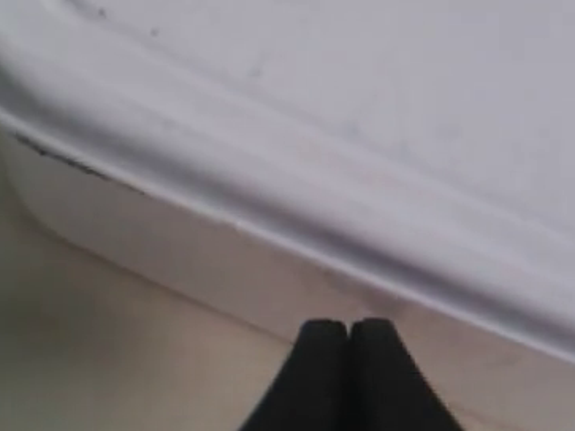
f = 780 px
Prompt: Could you tell me how far apart the spot at (106, 333) and the spot at (173, 331) really are? Give it in centimetres. Answer in JSON.
Response: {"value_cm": 1.2}

Prompt: What's the range from the camera to the spot at (189, 344)? Give it in centimetres. Answer in JSON.
Response: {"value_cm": 14.9}

Prompt: Is the spot at (3, 164) in excess of 8.1 cm from the lens? Answer in JSON.
Response: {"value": true}

Prompt: depth from camera for the spot at (173, 331)
Give it in centimetres. Answer in JSON.
Response: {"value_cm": 15.0}

